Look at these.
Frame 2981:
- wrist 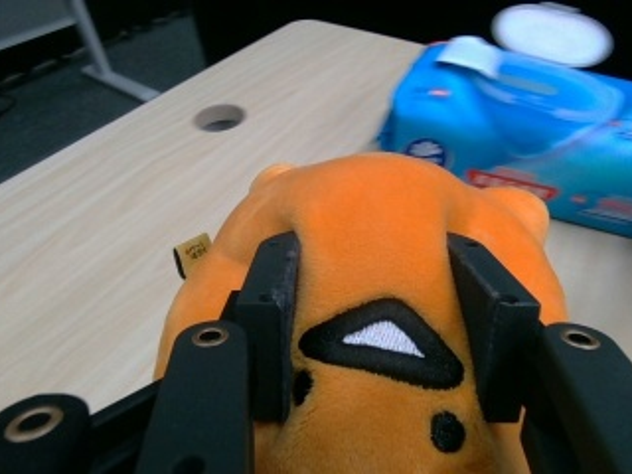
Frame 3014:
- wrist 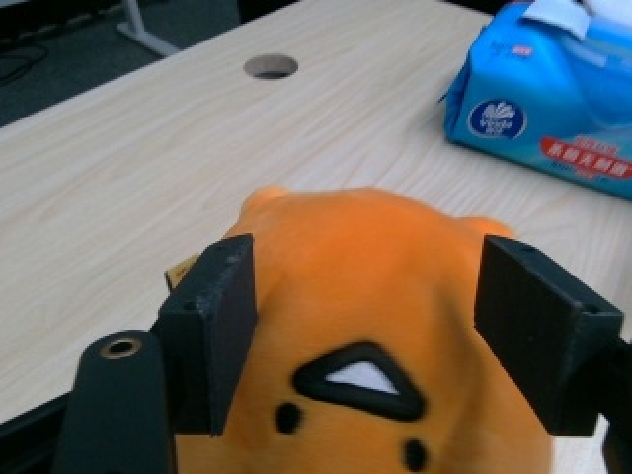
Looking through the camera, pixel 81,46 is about 1865 mm away.
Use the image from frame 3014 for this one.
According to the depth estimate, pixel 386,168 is 300 mm from the camera.
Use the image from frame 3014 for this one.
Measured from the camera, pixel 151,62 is 1767 mm away.
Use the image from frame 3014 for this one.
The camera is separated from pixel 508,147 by 290 mm.
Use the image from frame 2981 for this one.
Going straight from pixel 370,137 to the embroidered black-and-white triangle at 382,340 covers 323 mm.
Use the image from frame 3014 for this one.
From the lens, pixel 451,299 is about 121 mm away.
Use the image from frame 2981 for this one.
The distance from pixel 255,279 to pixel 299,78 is 427 mm.
